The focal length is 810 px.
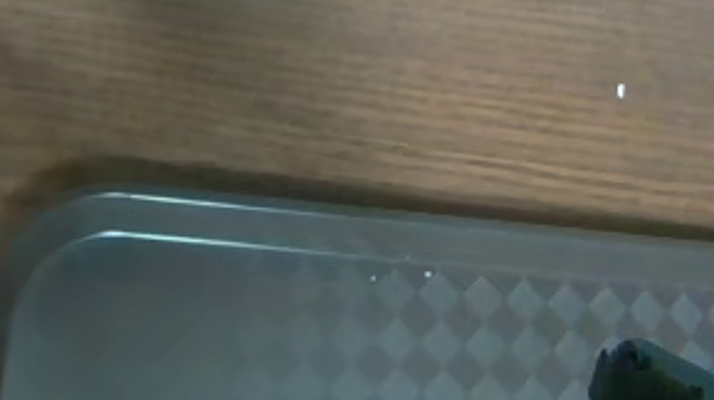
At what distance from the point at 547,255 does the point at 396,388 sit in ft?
0.27

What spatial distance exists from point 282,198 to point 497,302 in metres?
0.09

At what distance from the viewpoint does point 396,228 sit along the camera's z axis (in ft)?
1.03

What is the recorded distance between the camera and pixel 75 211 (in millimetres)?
270

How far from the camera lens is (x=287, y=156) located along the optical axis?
315 mm

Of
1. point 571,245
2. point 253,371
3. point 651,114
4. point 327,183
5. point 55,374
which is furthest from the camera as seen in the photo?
point 651,114

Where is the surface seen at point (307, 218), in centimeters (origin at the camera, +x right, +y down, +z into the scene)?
(-1.9, 0.7, 30.3)

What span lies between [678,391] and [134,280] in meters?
0.22

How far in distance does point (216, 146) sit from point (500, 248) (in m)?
0.12

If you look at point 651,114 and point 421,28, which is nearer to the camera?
point 421,28

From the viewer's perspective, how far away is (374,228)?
0.31 m

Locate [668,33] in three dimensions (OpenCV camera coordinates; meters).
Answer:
(0.144, -0.079, 0.398)

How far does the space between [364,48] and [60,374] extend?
0.18m

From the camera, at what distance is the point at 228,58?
317mm

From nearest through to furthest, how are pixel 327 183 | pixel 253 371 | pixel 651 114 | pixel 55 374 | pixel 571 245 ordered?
pixel 55 374 < pixel 253 371 < pixel 327 183 < pixel 571 245 < pixel 651 114

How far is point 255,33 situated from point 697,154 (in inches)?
8.03

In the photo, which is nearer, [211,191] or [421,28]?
[211,191]

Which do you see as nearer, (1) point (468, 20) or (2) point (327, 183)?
(2) point (327, 183)

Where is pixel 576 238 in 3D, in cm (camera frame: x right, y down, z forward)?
(8.6, 1.4, 34.4)

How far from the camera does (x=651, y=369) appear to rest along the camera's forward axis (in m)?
0.10

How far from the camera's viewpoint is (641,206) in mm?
366

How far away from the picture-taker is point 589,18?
38.6 cm

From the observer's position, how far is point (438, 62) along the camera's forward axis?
0.35 m
